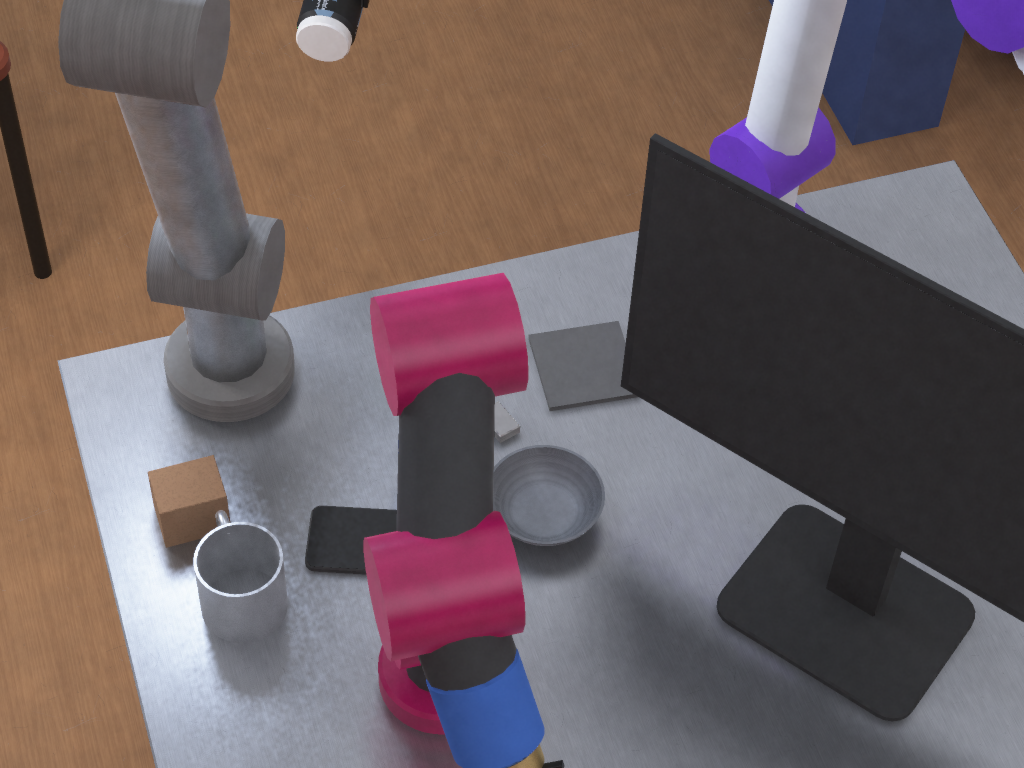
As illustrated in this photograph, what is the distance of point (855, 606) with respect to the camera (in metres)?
2.068

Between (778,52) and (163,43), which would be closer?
(163,43)

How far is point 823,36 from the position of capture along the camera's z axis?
2.061 m

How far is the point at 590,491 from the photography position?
6.999 ft

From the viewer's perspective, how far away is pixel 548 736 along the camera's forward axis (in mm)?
1981

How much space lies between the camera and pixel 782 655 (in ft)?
6.676

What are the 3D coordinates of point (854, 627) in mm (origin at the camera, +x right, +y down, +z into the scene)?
(338, 240, 2053)

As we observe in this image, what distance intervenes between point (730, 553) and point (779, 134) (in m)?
0.441

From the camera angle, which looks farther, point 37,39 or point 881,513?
point 37,39

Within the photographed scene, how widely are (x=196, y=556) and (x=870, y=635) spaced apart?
2.175 ft

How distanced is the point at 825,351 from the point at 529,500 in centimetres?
43.8

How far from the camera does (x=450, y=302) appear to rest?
61.14 inches

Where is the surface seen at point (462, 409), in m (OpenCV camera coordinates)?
(-0.037, 0.019, 1.543)

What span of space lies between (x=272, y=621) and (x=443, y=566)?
1.836 ft

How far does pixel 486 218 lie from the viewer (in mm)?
3375

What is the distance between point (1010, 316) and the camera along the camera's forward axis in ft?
7.603

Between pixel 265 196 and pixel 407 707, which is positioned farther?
pixel 265 196

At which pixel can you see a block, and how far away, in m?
(504, 424), 2.188 m

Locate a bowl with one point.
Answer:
(547, 494)
